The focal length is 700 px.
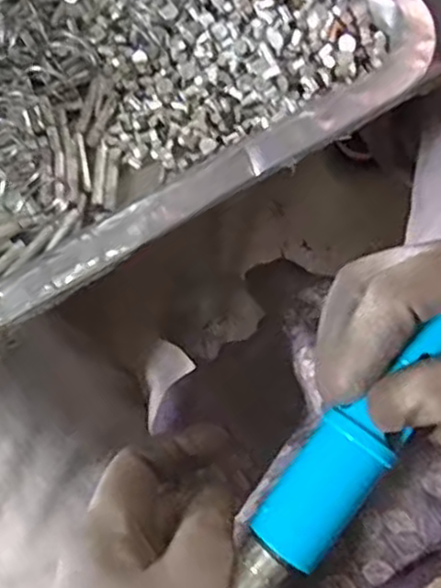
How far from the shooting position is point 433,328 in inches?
11.01

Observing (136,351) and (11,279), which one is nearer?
(11,279)

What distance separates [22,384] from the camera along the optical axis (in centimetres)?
38.2

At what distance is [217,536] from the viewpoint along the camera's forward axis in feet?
0.92

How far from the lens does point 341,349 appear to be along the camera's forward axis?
277 mm

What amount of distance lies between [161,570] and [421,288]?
0.14 metres

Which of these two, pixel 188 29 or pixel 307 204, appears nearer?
pixel 188 29

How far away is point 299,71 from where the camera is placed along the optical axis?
0.944 ft

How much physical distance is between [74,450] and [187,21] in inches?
9.12

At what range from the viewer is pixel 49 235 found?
27.2cm

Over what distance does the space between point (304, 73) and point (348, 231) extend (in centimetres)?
64.3

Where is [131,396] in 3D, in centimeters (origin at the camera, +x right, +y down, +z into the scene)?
(-5.7, 6.5, 44.3)

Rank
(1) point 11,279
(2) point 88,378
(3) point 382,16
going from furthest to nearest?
(2) point 88,378, (3) point 382,16, (1) point 11,279

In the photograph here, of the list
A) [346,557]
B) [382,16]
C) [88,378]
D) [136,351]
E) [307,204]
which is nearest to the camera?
[382,16]

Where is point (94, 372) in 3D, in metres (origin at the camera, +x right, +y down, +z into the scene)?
(-0.079, 0.049, 0.429)

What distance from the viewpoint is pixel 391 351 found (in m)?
0.27

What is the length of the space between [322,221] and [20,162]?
0.67 metres

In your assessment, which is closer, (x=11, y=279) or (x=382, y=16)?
(x=11, y=279)

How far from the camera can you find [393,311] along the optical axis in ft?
0.88

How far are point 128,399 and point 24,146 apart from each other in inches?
8.10

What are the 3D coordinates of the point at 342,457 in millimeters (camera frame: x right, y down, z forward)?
(46, 63, 279)

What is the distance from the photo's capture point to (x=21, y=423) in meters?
0.38

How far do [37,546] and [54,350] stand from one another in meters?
0.11
